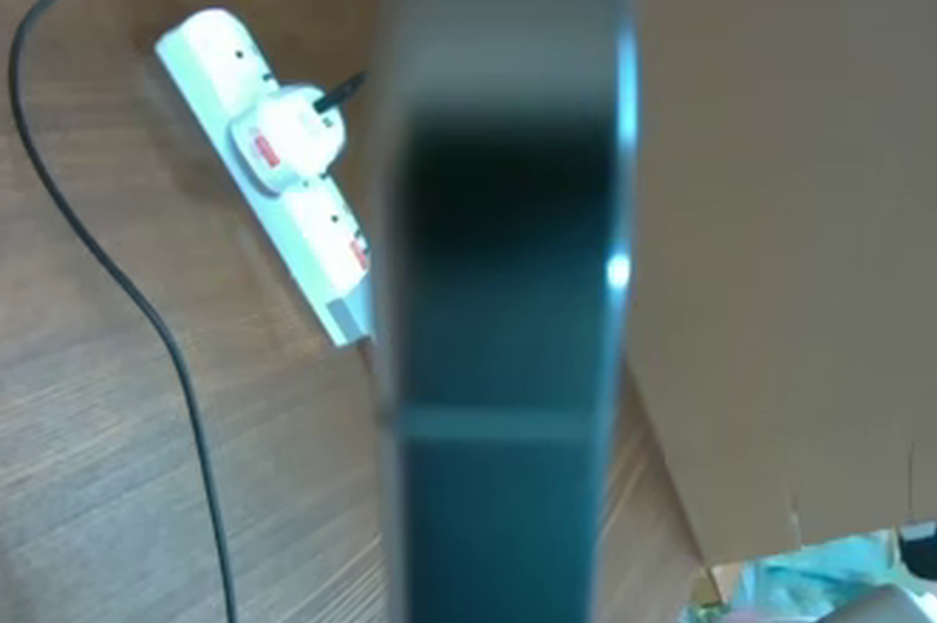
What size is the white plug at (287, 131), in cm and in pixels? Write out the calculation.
True size ≈ 5.1 cm
Endpoints: (265, 97), (318, 177)
Size in the image = √((318 - 265)² + (177 - 97)²) = 96 px
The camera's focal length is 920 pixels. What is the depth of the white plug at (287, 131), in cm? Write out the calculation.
Depth = focal length × true size / size in the image = 920 × 5.1 / 96 = 48.9 cm
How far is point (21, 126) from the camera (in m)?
0.43
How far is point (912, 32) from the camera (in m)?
0.72
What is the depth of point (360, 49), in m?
0.69
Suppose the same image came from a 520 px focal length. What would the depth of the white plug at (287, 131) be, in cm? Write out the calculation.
Depth = focal length × true size / size in the image = 520 × 5.1 / 96 = 27.6 cm
